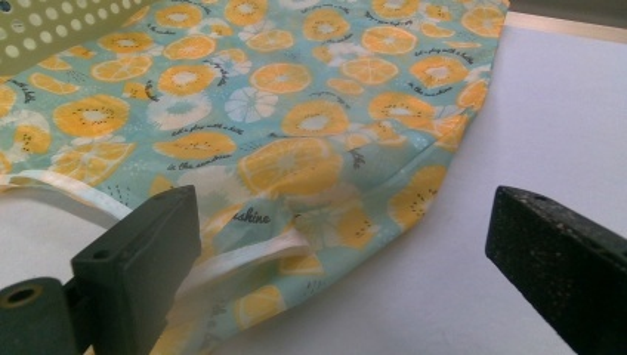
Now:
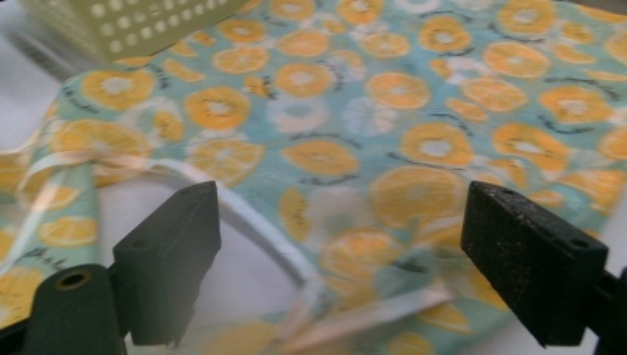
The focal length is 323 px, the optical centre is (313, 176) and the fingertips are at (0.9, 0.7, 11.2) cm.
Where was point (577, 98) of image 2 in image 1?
[440, 65]
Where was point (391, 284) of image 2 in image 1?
[231, 237]
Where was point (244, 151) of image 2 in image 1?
[113, 149]
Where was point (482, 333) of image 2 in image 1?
[336, 272]
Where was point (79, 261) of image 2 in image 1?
out of view
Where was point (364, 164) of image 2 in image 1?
[242, 146]
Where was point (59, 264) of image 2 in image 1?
out of view
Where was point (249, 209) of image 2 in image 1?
[115, 204]
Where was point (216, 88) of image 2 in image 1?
[93, 97]
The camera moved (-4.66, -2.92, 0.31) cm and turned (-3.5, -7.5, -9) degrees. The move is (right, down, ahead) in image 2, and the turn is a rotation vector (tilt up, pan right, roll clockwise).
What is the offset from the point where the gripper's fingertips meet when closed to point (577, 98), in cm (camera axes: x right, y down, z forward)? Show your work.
In image 1: (440, 65)
Lens distortion: small
Corrected for the turn = (440, 65) rotated by (3.5, 7.5, 9) degrees = (515, 61)
Shift in x = 515 - 577 = -62 px
Pixels from centre = 515 - 313 = 202 px
Depth = (focal length * move right - pixels from centre * move ahead) / shift = (323 * (-4.66) - 202 * 0.31) / (-62) = (-1505.18 - 62.62) / (-62) = -1567.8 / (-62) = 25.3 cm
Right of the camera: about 21.0 cm
Down from the camera: about -6.2 cm
From the fingertips = (right, down, depth) - fingertips = (21.0, -6.2, 25.3) - (0.9, 0.7, 11.2) = (20.1, -6.9, 14.1) cm
If I closed now, would that point be between the fingertips? no
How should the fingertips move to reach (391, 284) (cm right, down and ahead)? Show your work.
In image 1: (231, 237)
Lens distortion: small
Corrected for the turn = (231, 237) rotated by (3.5, 7.5, 9) degrees = (268, 206)
Shift in x = 268 - 391 = -123 px
Pixels from centre = 268 - 313 = -45 px
Depth = (focal length * move right - pixels from centre * move ahead) / shift = (323 * (-4.66) - (-45) * 0.31) / (-123) = (-1505.18 - (-13.95)) / (-123) = -1491.23 / (-123) = 12.1 cm
Right of the camera = (x - centre x) * depth / focal length = (391 - 313) * 12.1 / 323 = 2.9 cm
Down from the camera = (y - centre y) * depth / focal length = (284 - 176) * 12.1 / 323 = 4.0 cm
From the fingertips = (right, down, depth) - fingertips = (2.9, 4.0, 12.1) - (0.9, 0.7, 11.2) = (2.0, 3.3, 0.9) cm
If I closed now, would that point be between the fingertips? no
